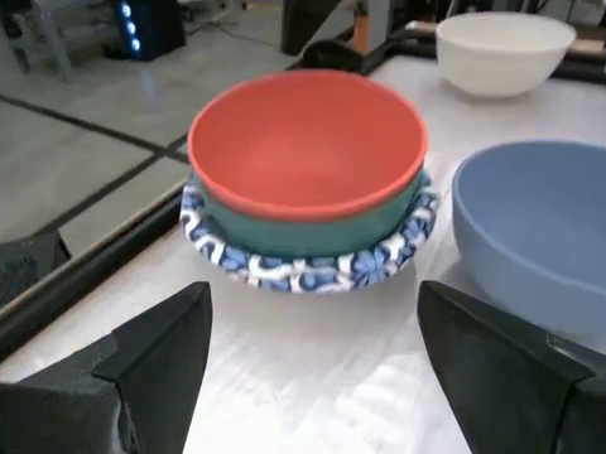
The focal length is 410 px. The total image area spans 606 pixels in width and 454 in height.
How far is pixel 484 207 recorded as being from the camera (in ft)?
1.009

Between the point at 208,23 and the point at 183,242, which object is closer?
the point at 183,242

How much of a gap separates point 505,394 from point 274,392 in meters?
0.194

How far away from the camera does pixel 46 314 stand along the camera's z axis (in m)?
0.279

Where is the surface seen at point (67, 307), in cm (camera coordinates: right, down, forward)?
(-17.7, 6.0, 29.3)

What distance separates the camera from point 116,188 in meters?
1.662

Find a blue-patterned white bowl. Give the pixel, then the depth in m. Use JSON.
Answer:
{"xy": [298, 267], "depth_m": 0.250}

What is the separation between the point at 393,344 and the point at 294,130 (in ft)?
0.596

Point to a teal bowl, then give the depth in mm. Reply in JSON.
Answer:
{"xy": [303, 230], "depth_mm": 240}

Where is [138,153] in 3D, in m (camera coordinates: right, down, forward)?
(-0.774, -0.346, 1.867)

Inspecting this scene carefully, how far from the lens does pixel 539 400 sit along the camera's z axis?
0.215 ft

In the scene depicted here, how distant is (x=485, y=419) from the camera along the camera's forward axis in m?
0.079

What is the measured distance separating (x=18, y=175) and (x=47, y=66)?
4.686 ft

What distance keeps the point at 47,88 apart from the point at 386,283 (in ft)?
9.440

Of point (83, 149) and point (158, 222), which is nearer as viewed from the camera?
point (158, 222)

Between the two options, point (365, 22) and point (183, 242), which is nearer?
point (183, 242)

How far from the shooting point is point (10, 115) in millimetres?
2204

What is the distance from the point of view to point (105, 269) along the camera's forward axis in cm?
31.3

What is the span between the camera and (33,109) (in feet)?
7.396
